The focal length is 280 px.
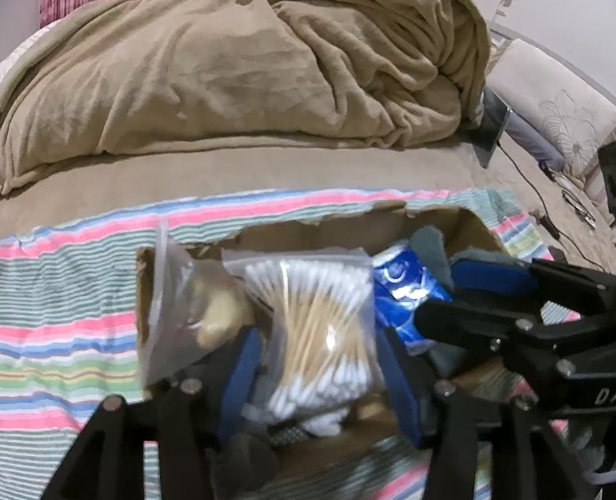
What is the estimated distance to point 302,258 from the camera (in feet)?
0.43

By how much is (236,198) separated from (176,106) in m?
0.17

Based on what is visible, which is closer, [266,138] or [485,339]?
[485,339]

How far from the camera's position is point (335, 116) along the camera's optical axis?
0.37m

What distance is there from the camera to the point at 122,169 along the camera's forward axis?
295 mm

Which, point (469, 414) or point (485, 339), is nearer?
point (469, 414)

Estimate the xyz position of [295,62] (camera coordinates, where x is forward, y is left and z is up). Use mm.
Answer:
(318, 18, 255)

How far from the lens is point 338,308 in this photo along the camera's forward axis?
126 mm

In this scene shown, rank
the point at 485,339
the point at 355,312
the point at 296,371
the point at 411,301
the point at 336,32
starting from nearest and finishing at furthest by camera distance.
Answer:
the point at 485,339, the point at 296,371, the point at 355,312, the point at 411,301, the point at 336,32

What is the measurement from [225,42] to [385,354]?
1.252 ft

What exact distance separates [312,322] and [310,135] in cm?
34.7

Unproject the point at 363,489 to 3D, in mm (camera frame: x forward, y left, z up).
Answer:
(130, -35, -156)

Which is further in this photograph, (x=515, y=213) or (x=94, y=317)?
(x=515, y=213)

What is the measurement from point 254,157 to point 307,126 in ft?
0.30

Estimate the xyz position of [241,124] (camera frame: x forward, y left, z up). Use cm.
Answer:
(34.6, 9.0, 17.0)

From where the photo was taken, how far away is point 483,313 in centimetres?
9.3

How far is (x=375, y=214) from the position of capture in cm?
18.1

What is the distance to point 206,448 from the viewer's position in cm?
6.0

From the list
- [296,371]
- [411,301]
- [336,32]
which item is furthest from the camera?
[336,32]

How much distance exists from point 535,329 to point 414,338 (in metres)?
0.08

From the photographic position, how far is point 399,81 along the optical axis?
0.39 meters

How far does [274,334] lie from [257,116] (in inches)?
12.47

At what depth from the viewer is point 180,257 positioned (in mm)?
116
